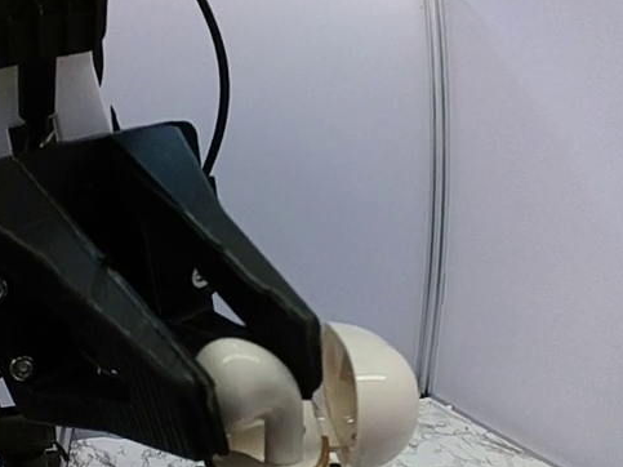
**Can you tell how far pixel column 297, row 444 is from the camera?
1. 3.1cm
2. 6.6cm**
2.

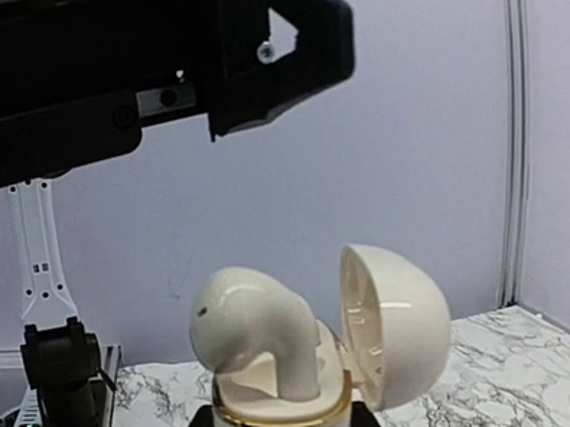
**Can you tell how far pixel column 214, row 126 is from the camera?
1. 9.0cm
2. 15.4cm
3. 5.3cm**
2.

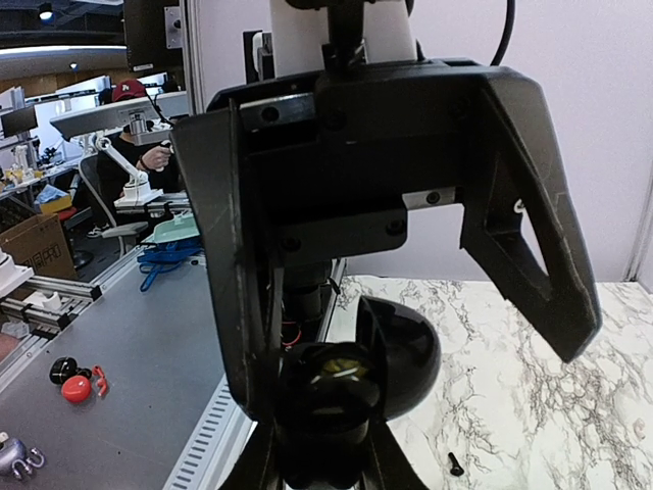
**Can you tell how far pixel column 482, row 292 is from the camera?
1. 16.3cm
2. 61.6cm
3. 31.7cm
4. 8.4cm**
2.

